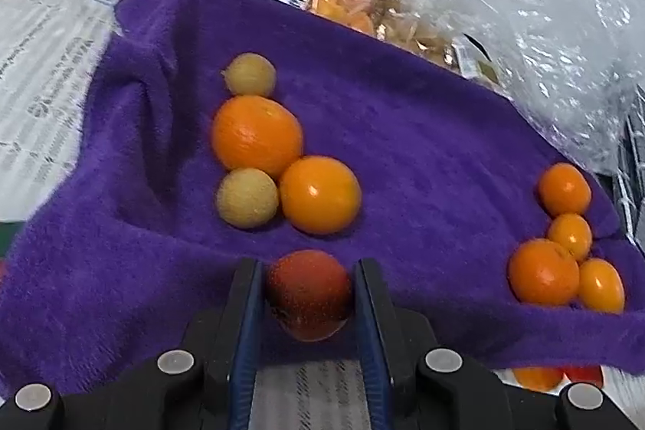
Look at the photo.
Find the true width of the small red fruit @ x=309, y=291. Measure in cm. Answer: 2.1 cm.
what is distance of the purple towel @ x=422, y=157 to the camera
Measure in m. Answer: 0.294 m.
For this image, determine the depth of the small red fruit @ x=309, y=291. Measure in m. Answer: 0.113 m.
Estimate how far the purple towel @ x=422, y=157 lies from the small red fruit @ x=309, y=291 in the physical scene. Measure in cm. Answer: 19.8 cm.
